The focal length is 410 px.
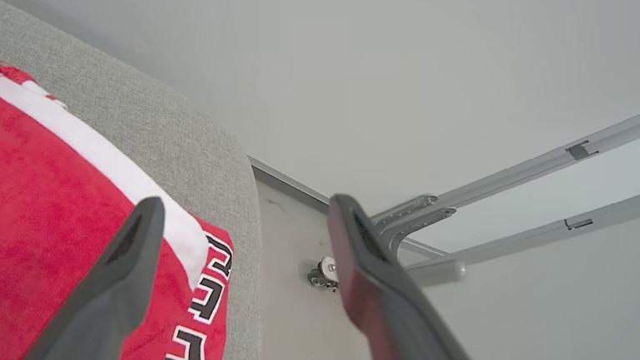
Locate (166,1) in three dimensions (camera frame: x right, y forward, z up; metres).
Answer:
(-0.177, 0.439, 0.208)

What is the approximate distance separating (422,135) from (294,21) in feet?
0.982

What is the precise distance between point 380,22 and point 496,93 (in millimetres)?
211

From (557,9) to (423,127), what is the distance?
22.9 centimetres

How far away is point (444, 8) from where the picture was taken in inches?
18.93

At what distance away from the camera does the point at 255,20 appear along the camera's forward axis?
47.4cm

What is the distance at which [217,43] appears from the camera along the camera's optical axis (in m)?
0.498

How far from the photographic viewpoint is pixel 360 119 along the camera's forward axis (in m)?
0.641

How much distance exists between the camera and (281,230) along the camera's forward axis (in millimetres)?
875

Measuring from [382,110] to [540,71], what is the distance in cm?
20.2

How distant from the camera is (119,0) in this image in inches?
16.94

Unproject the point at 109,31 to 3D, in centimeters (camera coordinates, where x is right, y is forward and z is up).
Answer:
(-26.3, 46.5, 18.7)

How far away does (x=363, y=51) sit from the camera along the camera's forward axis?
527 mm

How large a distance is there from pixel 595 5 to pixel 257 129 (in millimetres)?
447

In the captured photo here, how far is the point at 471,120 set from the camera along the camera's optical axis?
2.142ft

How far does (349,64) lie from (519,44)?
0.202 metres

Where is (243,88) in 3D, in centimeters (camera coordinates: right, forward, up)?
(-10.8, 57.0, 12.9)

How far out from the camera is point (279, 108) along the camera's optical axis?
612 mm
